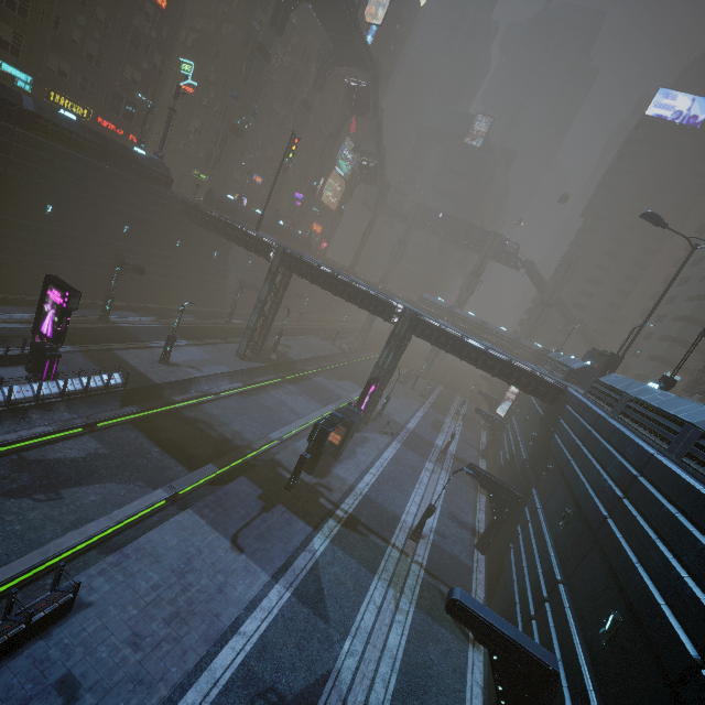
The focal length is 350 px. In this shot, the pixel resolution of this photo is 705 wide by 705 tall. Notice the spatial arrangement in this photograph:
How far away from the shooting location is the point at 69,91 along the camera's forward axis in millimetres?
32438

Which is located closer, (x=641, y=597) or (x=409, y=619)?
(x=641, y=597)

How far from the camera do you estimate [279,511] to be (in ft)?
61.9

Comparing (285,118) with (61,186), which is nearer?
(61,186)

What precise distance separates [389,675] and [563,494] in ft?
37.0

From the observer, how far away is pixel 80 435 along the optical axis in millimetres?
19172

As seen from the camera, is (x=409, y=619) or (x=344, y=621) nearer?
(x=344, y=621)

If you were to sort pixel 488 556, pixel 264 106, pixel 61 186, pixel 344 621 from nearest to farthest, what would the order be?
pixel 344 621, pixel 488 556, pixel 61 186, pixel 264 106

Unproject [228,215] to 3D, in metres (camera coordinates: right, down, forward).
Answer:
(-15.17, -16.79, 43.16)

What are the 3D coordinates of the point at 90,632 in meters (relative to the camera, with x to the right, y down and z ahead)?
(-8.02, 8.60, 10.81)

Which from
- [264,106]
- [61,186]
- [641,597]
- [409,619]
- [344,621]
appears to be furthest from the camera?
[264,106]

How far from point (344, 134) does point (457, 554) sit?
2981 inches

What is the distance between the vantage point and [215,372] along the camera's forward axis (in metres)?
30.6

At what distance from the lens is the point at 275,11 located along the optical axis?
3953 cm

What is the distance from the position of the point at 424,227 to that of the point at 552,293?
28.3 metres

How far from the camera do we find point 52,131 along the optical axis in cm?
2539

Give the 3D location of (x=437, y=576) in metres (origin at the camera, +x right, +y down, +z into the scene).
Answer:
(4.74, 12.44, 19.56)

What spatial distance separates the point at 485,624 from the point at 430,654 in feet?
17.9

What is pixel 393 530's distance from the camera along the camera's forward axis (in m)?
21.6

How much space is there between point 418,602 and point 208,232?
4069 cm

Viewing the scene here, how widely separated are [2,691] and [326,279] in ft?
93.3

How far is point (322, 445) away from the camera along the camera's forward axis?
21.7 metres

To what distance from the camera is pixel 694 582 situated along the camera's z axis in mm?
8383
